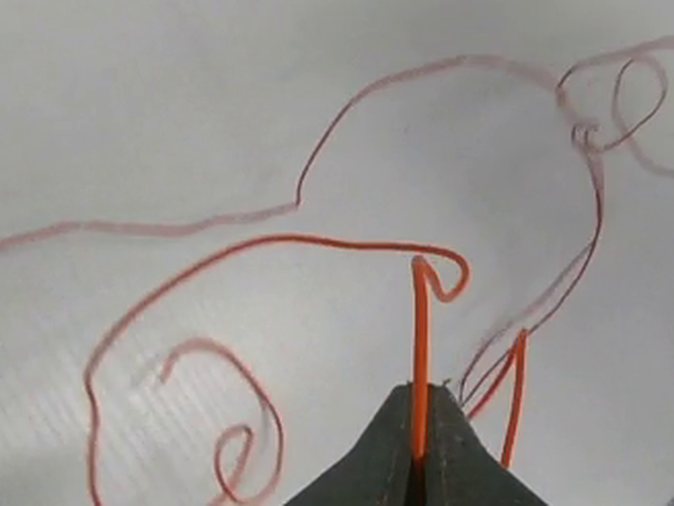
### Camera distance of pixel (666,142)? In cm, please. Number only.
51.6

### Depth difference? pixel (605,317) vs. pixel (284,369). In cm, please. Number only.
9.3

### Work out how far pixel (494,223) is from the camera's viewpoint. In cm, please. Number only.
43.4

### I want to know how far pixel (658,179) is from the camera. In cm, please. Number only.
50.4

